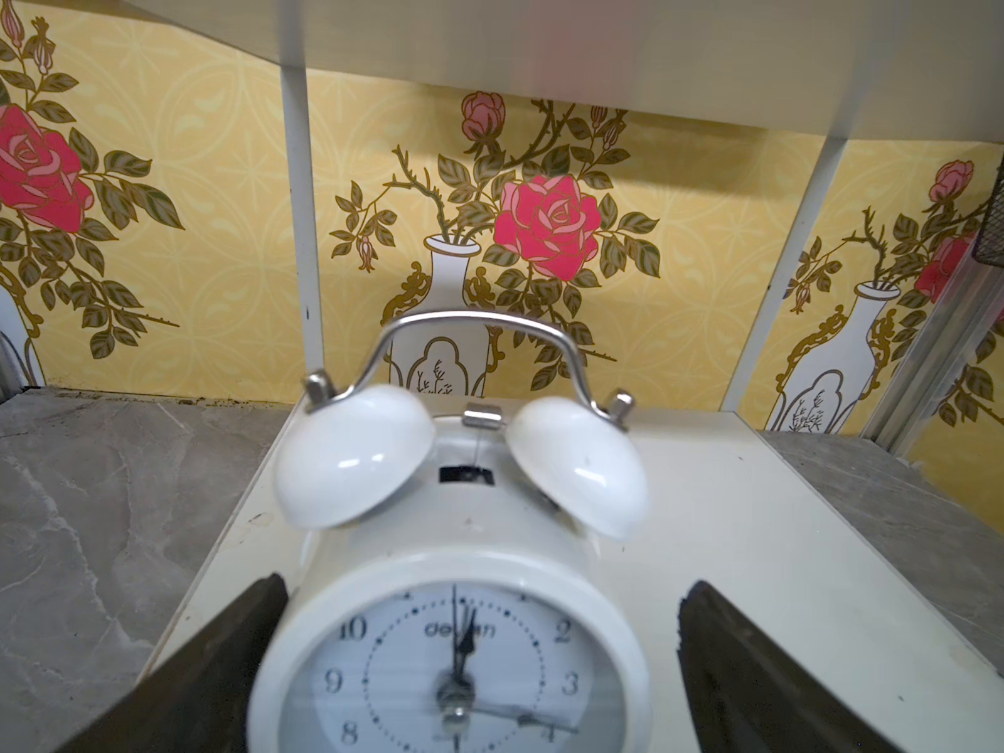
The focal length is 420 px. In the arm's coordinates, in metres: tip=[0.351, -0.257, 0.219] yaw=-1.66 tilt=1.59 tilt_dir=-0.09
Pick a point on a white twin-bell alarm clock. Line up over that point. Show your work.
White twin-bell alarm clock: pixel (397, 477)
Where the gripper would land: below the image
Gap right in the image ≈ -0.018 m
Gap up in the image ≈ -0.003 m
Image right, in the arm's axes = (cos(yaw), sin(yaw)) = (cos(-1.66), sin(-1.66)) = (-0.089, -0.996)
Image up, in the arm's axes = (-sin(yaw), cos(yaw)) = (0.996, -0.089)
Move = gap right × image right + gap up × image up = -0.018 × (-0.089, -0.996) + (-0.003) × (0.996, -0.089) = (-0.001, 0.018) m
Goal = tip + move = (0.351, -0.257) + (-0.001, 0.018) = (0.350, -0.239) m
Length of the move = √((-0.001)² + 0.018²) = 0.018 m
Lined up already (within 0.02 m)? 0.018 < 0.02, so yes
